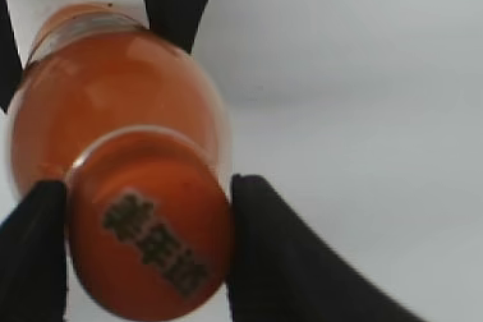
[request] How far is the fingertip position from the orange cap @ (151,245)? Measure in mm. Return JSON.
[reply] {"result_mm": 12}
